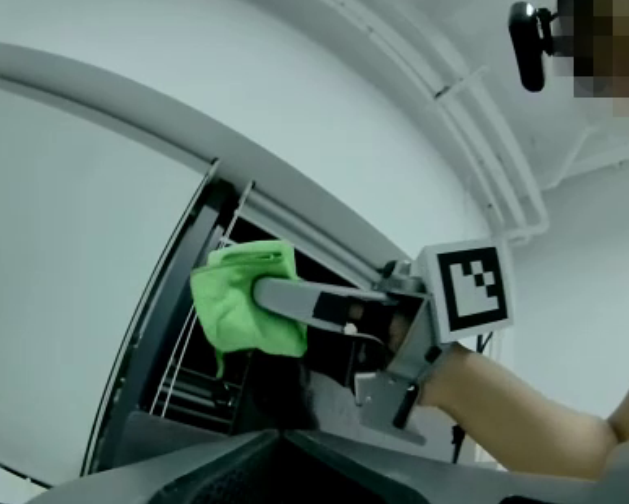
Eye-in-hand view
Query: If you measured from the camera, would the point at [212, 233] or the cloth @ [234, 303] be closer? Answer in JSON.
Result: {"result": "cloth @ [234, 303]"}
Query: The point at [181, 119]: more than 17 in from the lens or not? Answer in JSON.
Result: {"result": true}
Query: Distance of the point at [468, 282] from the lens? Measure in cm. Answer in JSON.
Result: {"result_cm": 15.3}
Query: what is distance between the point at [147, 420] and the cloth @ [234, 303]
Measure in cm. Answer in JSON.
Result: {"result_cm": 39.8}
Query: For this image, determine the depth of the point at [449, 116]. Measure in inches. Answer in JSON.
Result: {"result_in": 55.7}
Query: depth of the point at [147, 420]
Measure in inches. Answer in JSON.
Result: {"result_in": 12.7}
